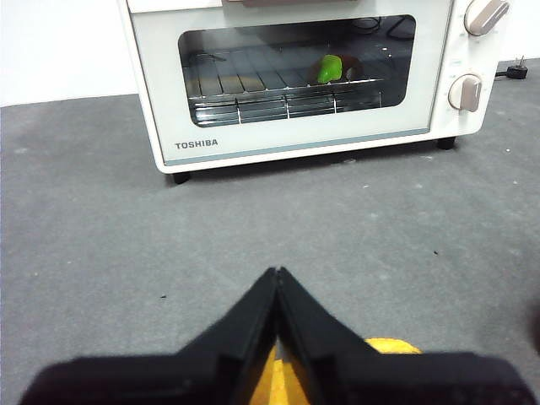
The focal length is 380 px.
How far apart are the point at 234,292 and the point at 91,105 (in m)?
0.528

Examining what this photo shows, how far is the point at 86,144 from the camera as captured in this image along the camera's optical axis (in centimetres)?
52.8

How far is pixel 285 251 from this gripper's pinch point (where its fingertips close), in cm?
20.2

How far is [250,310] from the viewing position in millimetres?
98

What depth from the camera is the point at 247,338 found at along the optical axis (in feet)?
0.276

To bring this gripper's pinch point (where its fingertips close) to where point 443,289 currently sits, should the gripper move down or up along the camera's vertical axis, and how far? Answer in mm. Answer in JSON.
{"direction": "down", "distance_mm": 34}

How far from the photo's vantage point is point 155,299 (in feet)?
0.941

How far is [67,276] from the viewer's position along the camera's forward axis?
1.018 feet

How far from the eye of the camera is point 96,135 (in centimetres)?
55.3

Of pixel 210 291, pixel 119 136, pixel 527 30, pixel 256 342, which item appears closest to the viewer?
pixel 256 342

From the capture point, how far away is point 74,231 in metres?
0.361

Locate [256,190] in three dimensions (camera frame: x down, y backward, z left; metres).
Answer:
(-0.014, -0.409, 0.022)

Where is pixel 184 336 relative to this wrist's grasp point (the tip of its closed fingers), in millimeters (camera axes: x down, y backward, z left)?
(60, -135, 63)

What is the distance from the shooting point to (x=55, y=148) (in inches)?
20.44

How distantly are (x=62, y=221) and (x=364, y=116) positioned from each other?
322 mm

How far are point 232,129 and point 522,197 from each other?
0.293m

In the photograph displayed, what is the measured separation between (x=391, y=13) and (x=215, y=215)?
24.8 cm

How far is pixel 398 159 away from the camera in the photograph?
1.476 ft

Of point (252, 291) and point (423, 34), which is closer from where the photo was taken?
point (252, 291)

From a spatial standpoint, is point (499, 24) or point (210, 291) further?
point (499, 24)

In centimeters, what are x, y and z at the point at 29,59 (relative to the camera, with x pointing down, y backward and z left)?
(-24.8, -66.1, 42.5)

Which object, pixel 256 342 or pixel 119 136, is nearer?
pixel 256 342

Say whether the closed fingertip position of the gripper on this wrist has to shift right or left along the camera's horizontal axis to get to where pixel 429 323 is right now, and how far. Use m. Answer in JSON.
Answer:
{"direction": "right", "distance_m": 0.102}

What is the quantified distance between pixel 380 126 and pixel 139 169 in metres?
0.284

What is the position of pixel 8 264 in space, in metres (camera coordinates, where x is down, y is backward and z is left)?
(0.052, -0.325, 0.227)

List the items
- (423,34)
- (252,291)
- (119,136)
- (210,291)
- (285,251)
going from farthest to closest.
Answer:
1. (119,136)
2. (423,34)
3. (285,251)
4. (210,291)
5. (252,291)

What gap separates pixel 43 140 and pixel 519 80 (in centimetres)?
78.8
